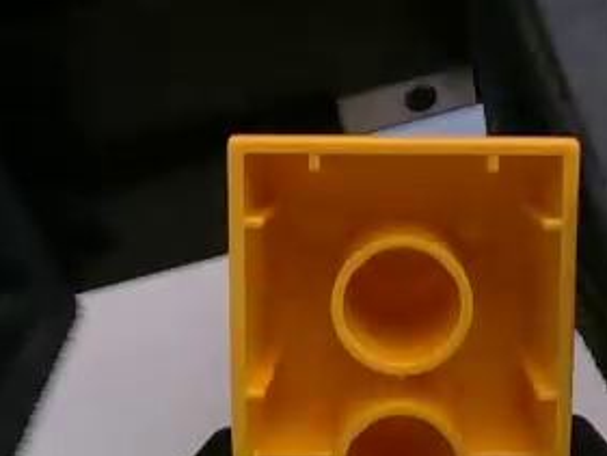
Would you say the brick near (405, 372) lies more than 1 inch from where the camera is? Yep
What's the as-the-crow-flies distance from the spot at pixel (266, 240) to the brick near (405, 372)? Just about 18 millimeters.
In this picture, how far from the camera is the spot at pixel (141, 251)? Roughly 148 millimeters.
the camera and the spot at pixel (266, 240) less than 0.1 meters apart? Yep
